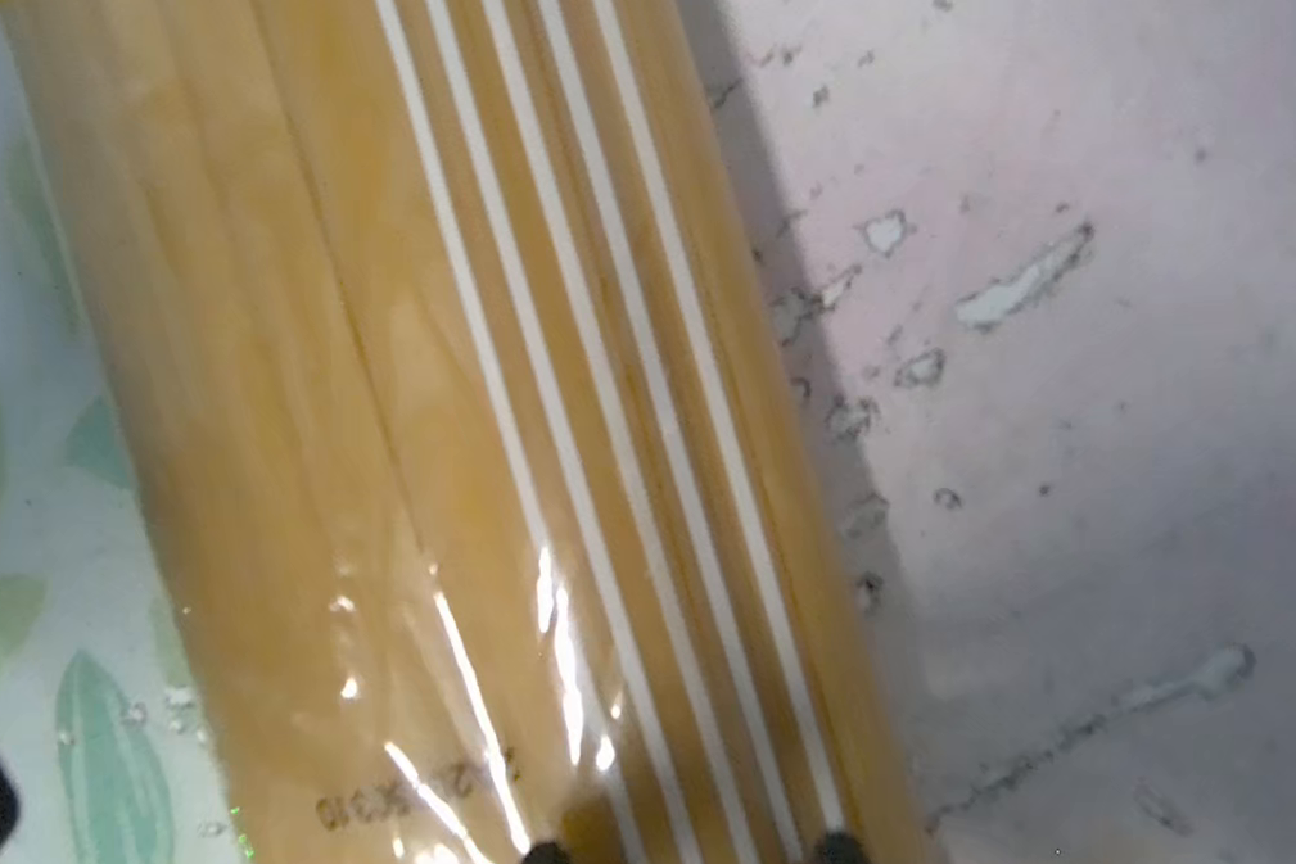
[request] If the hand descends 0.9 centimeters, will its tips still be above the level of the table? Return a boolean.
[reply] true
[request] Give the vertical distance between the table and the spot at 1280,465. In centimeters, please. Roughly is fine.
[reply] around 0 centimeters
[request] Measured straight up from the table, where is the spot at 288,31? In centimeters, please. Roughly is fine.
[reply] around 2 centimeters
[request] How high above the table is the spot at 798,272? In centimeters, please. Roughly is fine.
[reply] around 0 centimeters
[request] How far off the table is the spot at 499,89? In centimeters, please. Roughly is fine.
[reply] around 2 centimeters
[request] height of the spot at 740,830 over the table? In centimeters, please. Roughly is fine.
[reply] around 2 centimeters
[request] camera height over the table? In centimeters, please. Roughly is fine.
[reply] around 11 centimeters
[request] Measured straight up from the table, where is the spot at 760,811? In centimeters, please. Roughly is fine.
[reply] around 2 centimeters
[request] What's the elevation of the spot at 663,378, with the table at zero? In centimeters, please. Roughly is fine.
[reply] around 2 centimeters
